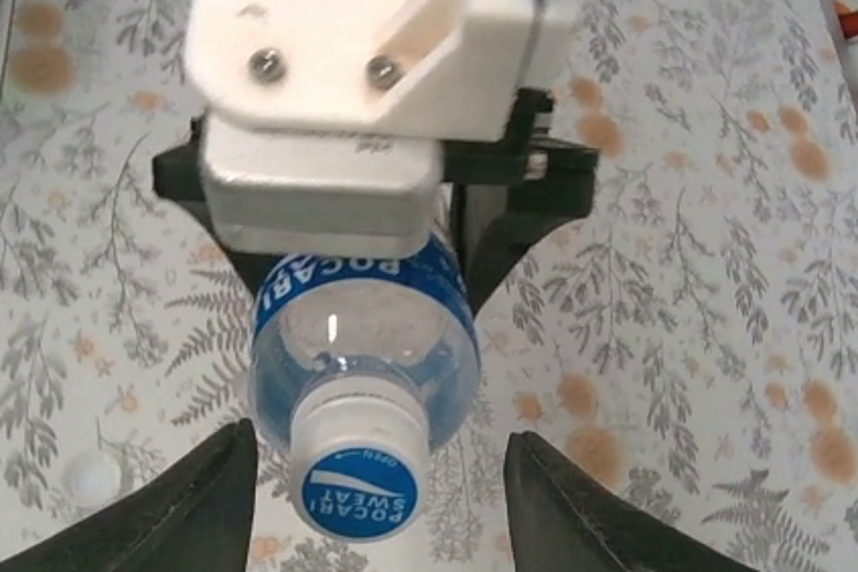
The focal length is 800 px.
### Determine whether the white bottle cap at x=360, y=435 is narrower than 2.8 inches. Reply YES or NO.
YES

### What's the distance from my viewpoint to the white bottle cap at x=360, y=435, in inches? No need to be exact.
7 inches

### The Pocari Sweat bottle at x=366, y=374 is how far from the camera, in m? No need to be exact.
0.18 meters

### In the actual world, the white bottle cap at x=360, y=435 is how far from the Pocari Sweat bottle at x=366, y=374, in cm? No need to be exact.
2 centimeters

